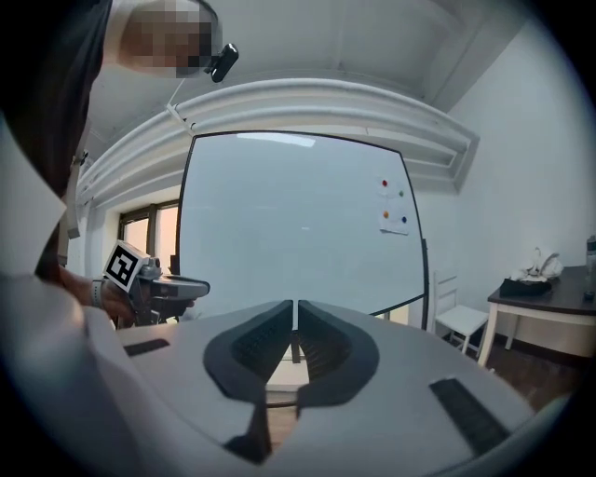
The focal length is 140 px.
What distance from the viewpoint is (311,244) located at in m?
0.538

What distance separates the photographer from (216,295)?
0.454m

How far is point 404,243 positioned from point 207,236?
0.893 metres

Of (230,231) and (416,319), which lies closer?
(230,231)

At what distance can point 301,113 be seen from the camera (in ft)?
2.412

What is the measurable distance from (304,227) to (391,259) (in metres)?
0.441

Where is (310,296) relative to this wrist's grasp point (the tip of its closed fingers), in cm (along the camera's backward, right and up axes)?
(-40.2, 5.5, -18.8)

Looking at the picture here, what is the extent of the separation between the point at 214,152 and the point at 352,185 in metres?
0.643

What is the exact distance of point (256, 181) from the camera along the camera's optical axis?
538mm

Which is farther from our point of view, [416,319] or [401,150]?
[401,150]

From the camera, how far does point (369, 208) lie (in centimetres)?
60.5

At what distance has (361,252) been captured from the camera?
0.568 metres

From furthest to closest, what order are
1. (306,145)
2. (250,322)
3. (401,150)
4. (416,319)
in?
(401,150)
(416,319)
(306,145)
(250,322)

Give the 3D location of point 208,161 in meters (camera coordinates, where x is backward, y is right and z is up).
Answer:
(-0.516, -0.391, 0.312)

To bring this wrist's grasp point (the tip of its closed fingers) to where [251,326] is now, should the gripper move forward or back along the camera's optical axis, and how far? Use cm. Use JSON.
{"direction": "back", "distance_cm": 3.9}

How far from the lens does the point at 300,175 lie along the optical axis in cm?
57.1

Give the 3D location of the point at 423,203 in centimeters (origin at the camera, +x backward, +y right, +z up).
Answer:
(-102.3, 114.0, 27.1)

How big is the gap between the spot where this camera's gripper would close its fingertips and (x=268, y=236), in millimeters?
424

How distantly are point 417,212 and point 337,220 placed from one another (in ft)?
1.747

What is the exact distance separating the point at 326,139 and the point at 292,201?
39.0cm

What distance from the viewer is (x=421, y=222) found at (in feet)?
3.276

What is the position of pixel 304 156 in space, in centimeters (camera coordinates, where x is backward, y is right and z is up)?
(-58.9, 3.1, 34.3)

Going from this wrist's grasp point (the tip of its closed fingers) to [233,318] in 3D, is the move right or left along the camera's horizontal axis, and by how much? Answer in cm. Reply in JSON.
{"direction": "left", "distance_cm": 3.3}

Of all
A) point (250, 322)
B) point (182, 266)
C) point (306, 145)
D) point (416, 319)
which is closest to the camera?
point (250, 322)

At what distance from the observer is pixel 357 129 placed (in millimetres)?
868

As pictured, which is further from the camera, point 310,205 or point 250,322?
point 310,205

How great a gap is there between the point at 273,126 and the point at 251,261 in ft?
2.945
